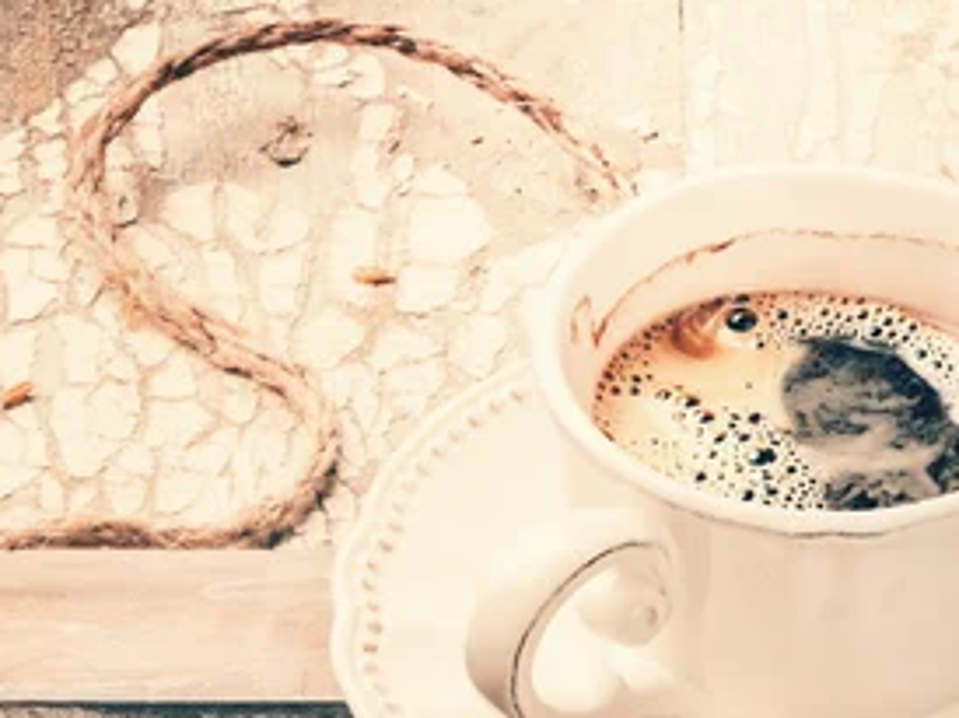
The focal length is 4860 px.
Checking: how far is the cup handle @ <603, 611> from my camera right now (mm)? 725
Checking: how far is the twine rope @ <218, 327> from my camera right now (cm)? 87.2
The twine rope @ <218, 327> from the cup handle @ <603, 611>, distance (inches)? 6.7
